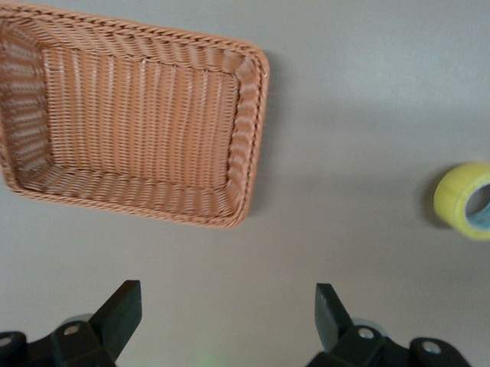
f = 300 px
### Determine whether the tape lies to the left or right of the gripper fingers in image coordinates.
right

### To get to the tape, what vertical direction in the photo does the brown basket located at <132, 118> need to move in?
down

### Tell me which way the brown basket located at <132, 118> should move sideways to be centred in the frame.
right

